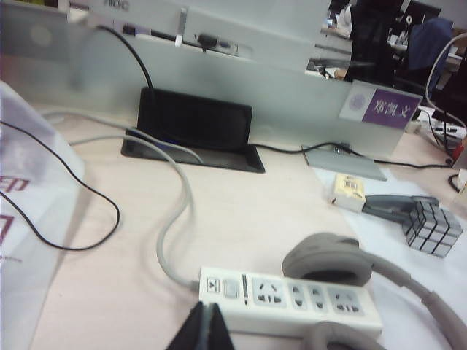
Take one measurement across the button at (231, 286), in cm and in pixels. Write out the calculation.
Real size ≈ 1.9 cm
Edges: (231, 279), (231, 297)
Apparent size = 297 − 279 = 18 px
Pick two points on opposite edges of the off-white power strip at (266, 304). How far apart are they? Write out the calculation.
Real size ≈ 19.0 cm
Edges: (199, 296), (380, 318)
Apparent size = √((380 − 199)² + (318 − 296)²) = 182 px
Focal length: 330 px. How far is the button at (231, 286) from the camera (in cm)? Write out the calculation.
Depth = focal length × real size / apparent size = 330 × 1.9 / 18 = 34.8 cm
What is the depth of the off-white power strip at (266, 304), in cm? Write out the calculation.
Depth = focal length × real size / apparent size = 330 × 19.0 / 182 = 34.5 cm
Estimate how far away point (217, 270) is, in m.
0.352
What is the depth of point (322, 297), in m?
0.355
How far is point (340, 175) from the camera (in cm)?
62.9
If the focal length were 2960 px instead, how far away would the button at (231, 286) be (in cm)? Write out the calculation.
Depth = focal length × real size / apparent size = 2960 × 1.9 / 18 = 312.4 cm
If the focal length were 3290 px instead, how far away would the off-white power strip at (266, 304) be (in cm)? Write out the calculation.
Depth = focal length × real size / apparent size = 3290 × 19.0 / 182 = 343.5 cm
